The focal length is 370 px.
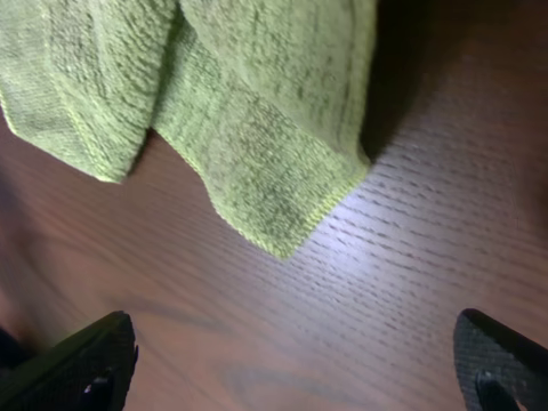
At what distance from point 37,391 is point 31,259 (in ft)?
0.934

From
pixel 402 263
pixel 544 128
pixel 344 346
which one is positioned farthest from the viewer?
pixel 344 346

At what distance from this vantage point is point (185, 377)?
251 millimetres

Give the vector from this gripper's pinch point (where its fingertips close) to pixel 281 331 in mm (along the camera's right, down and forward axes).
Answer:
(0, 28, 89)

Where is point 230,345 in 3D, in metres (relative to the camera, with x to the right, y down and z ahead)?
(-0.025, 0.079, 0.211)

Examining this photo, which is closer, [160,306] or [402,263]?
[402,263]

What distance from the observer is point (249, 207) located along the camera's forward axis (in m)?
0.147

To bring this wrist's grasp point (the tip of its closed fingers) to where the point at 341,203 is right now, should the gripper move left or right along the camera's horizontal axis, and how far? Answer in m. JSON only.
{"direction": "right", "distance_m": 0.022}

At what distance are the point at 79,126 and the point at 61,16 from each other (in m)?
0.044

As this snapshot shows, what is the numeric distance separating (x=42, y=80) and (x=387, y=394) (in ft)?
0.708

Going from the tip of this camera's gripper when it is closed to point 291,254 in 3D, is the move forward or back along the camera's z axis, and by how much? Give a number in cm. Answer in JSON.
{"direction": "forward", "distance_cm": 6.5}

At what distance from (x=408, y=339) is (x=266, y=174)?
8.7 cm

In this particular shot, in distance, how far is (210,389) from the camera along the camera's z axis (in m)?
0.241

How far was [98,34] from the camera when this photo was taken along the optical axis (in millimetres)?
131

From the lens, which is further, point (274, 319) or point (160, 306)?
point (160, 306)

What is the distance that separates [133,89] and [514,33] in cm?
12.3

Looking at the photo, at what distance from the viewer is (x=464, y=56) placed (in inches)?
3.92

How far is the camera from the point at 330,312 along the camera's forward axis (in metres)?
0.162

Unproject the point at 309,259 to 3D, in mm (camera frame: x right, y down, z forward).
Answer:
(15, 23, 156)

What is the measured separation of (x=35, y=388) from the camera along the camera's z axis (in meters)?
0.065

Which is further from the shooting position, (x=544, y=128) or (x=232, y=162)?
(x=232, y=162)

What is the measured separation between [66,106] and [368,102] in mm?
126

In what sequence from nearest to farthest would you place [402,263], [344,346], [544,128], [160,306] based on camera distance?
[544,128] → [402,263] → [344,346] → [160,306]

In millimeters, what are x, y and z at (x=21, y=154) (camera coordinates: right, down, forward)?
(-163, -33, 244)

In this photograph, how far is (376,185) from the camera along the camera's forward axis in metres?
0.128

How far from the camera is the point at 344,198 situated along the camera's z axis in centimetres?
13.5

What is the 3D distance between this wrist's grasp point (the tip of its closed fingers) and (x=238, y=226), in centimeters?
6.6
